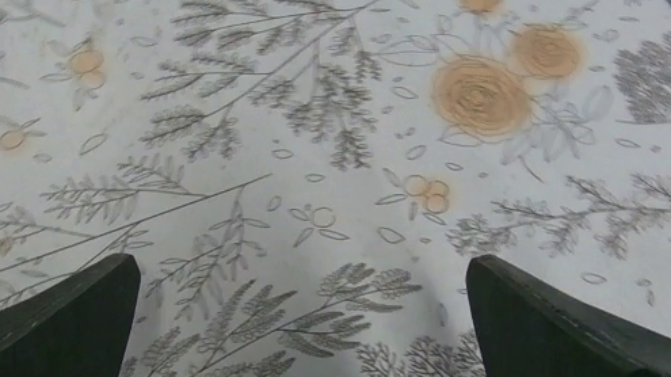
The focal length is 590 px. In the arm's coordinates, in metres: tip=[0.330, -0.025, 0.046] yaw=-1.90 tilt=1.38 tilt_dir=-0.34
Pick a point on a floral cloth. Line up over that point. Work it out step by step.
Floral cloth: at (308, 82)
Spot straight below the gripper: (293, 321)
Error right in the image: about 0.004 m
Error up in the image: about 0.096 m
Image right, in the arm's axes = (cos(yaw), sin(yaw)) = (cos(-1.90), sin(-1.90)) = (-0.323, -0.946)
Image up, in the arm's axes = (-sin(yaw), cos(yaw)) = (0.946, -0.323)
Move = error right * image right + error up * image up = 0.004 * (-0.323, -0.946) + 0.096 * (0.946, -0.323) = (0.090, -0.035) m
New position = tip + move = (0.330, -0.025) + (0.090, -0.035) = (0.420, -0.060) m
Length of the move = sqrt(0.090^2 + (-0.035)^2) = 0.097 m
Lined up before the move (within 0.02 m)? 0.097 >= 0.02, so no
